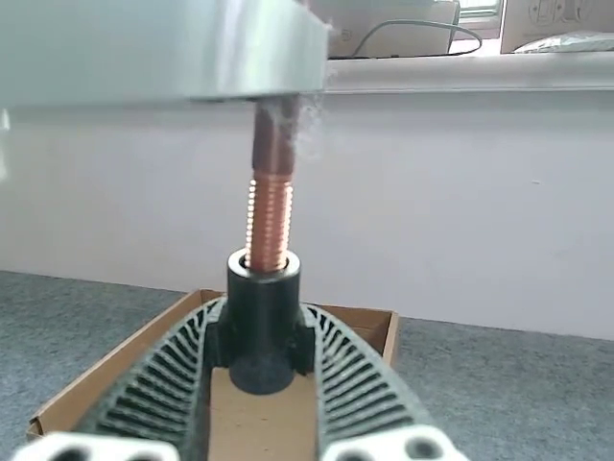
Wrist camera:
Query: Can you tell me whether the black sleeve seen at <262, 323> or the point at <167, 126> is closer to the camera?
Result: The black sleeve seen at <262, 323> is nearer.
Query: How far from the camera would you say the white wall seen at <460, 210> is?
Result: Somewhere near 412 millimetres.
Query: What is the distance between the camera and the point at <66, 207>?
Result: It's 528 millimetres away.
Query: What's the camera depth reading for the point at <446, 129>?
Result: Around 390 millimetres.
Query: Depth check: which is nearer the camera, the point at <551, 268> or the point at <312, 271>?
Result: The point at <551, 268>, by the look of it.
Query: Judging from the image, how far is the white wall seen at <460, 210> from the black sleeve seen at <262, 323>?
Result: They're about 349 millimetres apart.
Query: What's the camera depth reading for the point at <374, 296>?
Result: The point at <374, 296> sits about 464 millimetres away.
